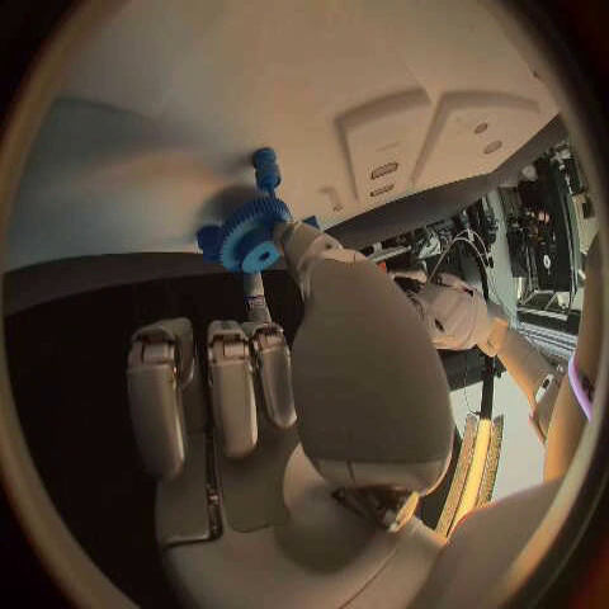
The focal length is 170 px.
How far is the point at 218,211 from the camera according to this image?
113mm

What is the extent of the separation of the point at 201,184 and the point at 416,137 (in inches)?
5.52

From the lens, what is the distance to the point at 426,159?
0.328ft

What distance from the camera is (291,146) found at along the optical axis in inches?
3.17

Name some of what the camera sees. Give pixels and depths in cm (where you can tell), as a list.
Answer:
- small blue peg [264,164]: 7.8 cm
- board [165,114]
- gear [254,234]

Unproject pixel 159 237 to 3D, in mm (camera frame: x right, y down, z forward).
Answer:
(-110, -41, 104)

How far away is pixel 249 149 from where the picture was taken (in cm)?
7.2

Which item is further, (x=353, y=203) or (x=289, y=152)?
(x=353, y=203)

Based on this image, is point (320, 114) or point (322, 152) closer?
point (320, 114)

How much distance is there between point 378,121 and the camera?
0.06m

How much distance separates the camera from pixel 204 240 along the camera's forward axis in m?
0.12

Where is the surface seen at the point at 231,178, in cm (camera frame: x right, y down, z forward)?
(-4.1, -6.0, 8.7)

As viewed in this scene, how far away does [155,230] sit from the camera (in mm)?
93

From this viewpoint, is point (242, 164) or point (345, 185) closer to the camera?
point (242, 164)

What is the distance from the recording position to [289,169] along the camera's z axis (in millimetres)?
99

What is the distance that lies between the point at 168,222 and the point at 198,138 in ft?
0.21
